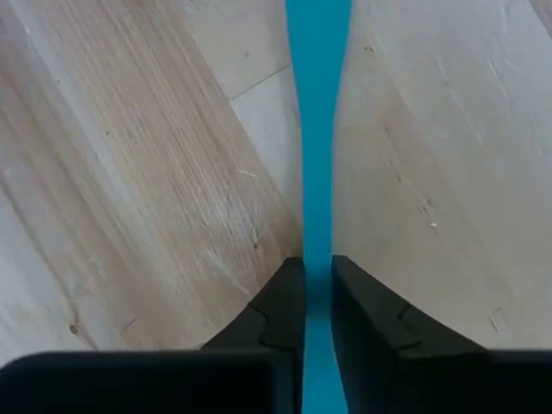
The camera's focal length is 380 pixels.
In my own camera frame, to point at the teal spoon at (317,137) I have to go up.
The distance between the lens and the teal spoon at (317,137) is 0.11 meters.
